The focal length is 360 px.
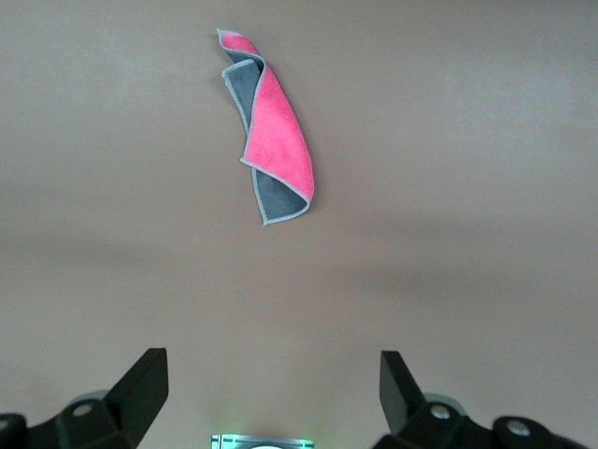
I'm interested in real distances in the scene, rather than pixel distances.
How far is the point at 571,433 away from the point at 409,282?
1.491ft

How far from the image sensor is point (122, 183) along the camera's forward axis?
548 mm

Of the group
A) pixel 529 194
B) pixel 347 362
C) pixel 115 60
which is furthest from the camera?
pixel 347 362

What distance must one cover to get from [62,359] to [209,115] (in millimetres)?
495

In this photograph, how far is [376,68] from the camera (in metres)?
0.514

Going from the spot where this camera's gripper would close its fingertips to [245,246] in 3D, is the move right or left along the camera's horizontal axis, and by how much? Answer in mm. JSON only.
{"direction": "left", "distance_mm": 79}

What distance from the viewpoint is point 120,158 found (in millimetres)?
538

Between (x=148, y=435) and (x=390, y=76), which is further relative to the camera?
(x=148, y=435)

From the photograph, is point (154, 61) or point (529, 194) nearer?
point (154, 61)

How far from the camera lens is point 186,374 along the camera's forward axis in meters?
0.637

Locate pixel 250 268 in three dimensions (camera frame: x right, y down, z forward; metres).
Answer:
(-0.082, 0.070, 0.588)

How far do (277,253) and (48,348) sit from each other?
43.2 centimetres

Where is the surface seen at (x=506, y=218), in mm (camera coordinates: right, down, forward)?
(329, -12, 576)

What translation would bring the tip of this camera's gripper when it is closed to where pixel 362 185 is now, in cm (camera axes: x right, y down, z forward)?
(10.4, -12.2, 39.3)

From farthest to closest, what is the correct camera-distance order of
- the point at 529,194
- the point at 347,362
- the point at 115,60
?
the point at 347,362, the point at 529,194, the point at 115,60

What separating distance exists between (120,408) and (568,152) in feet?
2.175

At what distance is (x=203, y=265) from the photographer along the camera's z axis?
0.585 meters

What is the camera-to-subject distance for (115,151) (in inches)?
21.08

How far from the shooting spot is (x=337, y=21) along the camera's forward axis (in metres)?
0.498

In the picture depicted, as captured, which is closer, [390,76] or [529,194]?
[390,76]

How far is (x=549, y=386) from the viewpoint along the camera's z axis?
65.6 cm

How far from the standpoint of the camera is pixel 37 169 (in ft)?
1.777

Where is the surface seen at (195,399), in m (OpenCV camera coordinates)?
(-0.191, 0.315, 0.651)

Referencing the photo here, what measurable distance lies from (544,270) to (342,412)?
432 mm

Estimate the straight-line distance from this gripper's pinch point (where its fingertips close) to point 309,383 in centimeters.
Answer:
53.2

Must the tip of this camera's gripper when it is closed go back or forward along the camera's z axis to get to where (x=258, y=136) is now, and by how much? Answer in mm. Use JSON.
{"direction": "forward", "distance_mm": 363}

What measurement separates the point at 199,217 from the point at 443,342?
0.467 metres
